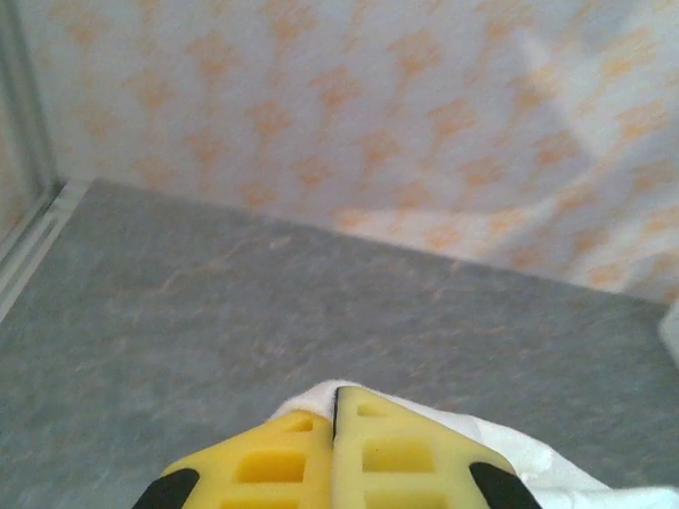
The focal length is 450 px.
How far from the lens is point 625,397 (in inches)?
24.46

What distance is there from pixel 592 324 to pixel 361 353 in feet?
1.282

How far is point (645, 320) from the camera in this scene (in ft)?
2.420

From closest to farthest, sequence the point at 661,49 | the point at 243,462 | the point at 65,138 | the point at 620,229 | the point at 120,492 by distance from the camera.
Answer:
the point at 243,462 < the point at 120,492 < the point at 661,49 < the point at 65,138 < the point at 620,229

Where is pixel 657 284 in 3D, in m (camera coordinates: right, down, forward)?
(0.525, 0.050, 0.747)

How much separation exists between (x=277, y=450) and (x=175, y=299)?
500 mm

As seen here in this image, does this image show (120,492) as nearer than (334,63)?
Yes

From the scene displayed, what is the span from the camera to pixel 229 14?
0.455m

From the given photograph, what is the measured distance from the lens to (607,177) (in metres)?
0.591

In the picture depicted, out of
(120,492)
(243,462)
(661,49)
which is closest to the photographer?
(243,462)

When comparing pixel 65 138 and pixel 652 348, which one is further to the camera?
pixel 652 348

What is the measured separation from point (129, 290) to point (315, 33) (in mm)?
359

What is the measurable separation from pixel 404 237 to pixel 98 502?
49.4cm

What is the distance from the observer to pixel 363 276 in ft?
2.085

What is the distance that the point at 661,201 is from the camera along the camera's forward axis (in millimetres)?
617

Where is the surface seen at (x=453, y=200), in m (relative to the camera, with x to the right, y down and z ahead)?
(0.159, -0.076, 0.629)

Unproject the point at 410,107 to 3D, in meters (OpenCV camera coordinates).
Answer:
(0.083, -0.173, 0.527)

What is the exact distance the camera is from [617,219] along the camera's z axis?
643mm

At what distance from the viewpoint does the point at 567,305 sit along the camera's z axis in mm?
711

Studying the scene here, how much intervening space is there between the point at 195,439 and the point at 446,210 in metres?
0.435

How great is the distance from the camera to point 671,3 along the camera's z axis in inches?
17.15

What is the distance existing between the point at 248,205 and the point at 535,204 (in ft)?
1.335

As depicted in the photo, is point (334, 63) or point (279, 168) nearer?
point (334, 63)
